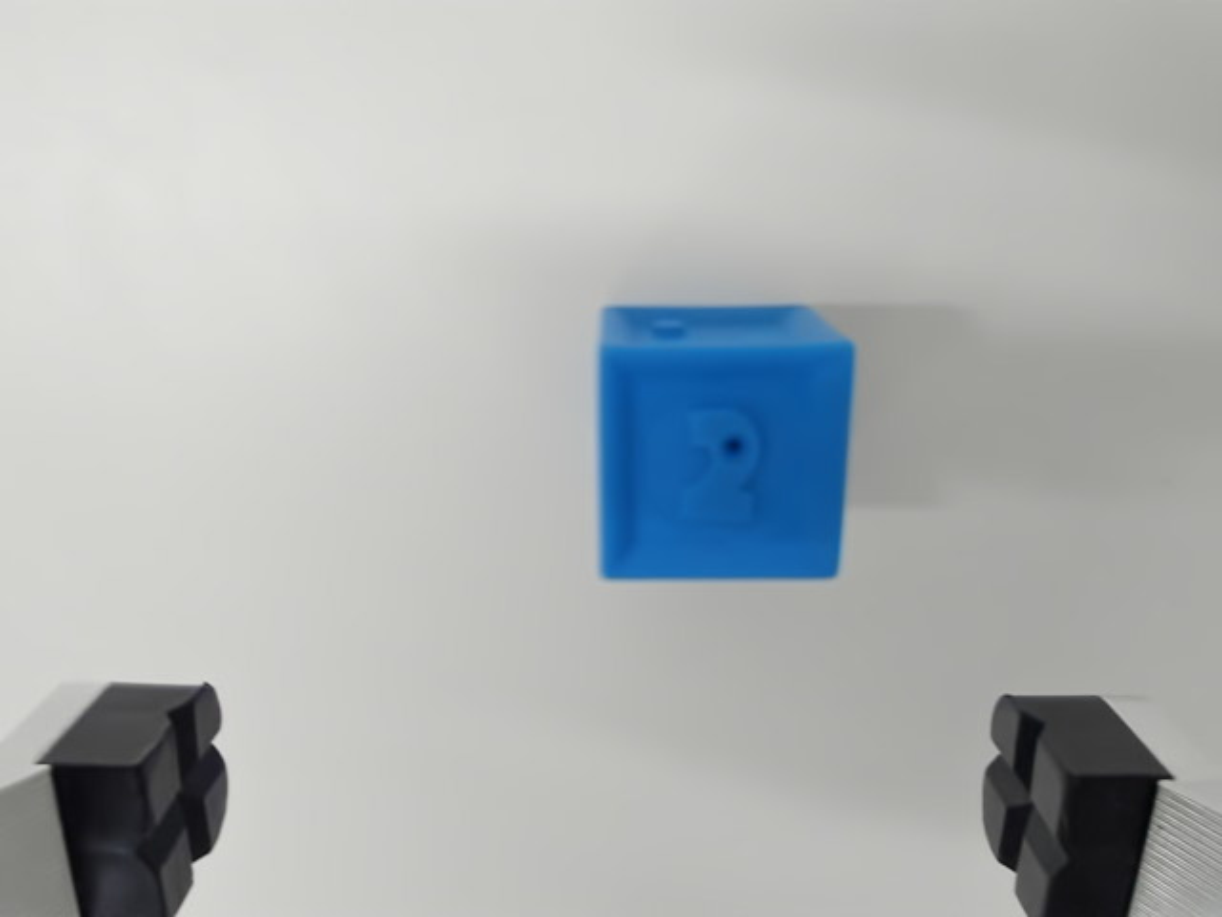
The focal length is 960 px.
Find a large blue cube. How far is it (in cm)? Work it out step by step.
Position in the image: (728, 400)
Edges: (602, 442), (846, 442)
Size in pixels = 846 - 602 = 244 px
Physical size ≈ 5.2 cm
Distance = focal length × physical size / size in pixels = 960 × 5.2 / 244 = 20.5 cm
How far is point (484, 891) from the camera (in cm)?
30.2
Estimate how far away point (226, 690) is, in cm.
28.1
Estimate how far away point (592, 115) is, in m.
0.238
